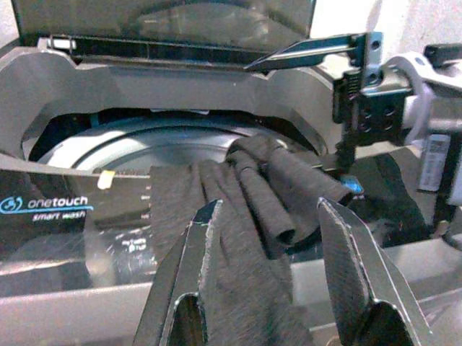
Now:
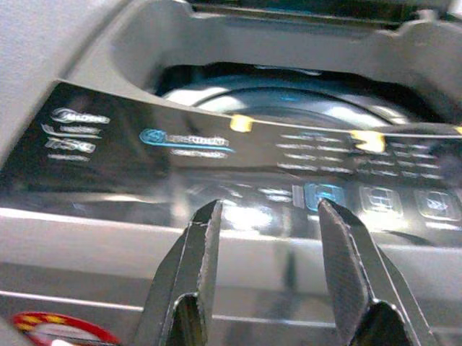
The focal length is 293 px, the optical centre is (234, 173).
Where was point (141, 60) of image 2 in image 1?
[18, 116]
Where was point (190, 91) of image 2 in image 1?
[85, 138]
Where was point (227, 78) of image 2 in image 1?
[124, 122]
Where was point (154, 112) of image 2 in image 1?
[15, 179]
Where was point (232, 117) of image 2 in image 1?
[98, 175]
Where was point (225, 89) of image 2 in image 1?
[122, 132]
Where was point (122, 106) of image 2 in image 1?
out of view
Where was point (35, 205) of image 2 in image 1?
out of view
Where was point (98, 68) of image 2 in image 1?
out of view
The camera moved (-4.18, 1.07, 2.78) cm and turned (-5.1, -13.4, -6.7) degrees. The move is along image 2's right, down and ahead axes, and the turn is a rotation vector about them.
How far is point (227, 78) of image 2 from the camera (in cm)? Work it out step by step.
Same point in image 1: (124, 122)
Lens distortion: small
Without the rotation = (124, 122) rotated by (5.1, 13.4, 6.7) degrees = (203, 90)
Disparity in x = 203 - 227 = -24 px
Pixels from centre = 203 - 234 = -31 px
Depth = (focal length * move right - pixels from centre * move ahead) / disparity = (293 * (-4.18) - (-31) * 2.78) / (-24) = (-1224.74 - (-86.18)) / (-24) = -1138.56 / (-24) = 47.4 cm
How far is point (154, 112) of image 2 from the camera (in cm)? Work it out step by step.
Same point in image 1: (15, 179)
Lens distortion: small
Without the rotation = (15, 179) rotated by (5.1, 13.4, 6.7) degrees = (109, 135)
Disparity in x = 109 - 154 = -45 px
Pixels from centre = 109 - 234 = -125 px
Depth = (focal length * move right - pixels from centre * move ahead) / disparity = (293 * (-4.18) - (-125) * 2.78) / (-45) = (-1224.74 - (-347.5)) / (-45) = -877.24 / (-45) = 19.5 cm
